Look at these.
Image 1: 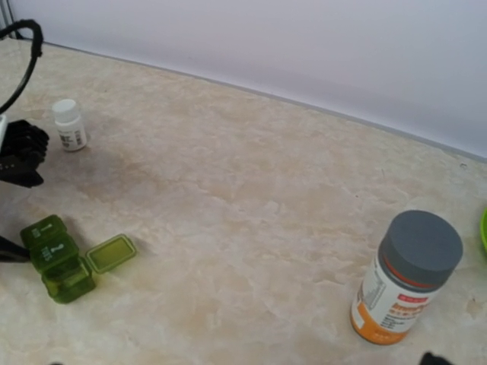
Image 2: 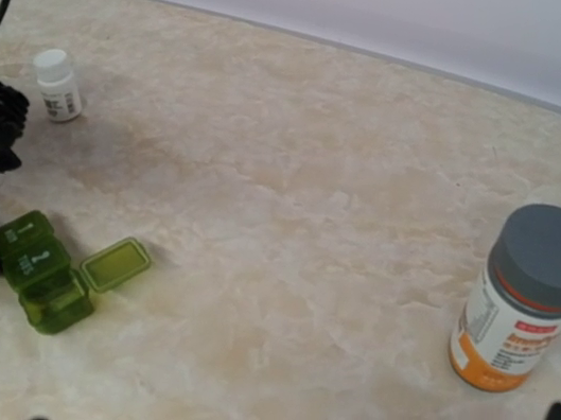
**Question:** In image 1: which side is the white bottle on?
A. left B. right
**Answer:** A

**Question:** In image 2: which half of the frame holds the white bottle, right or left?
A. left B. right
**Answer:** A

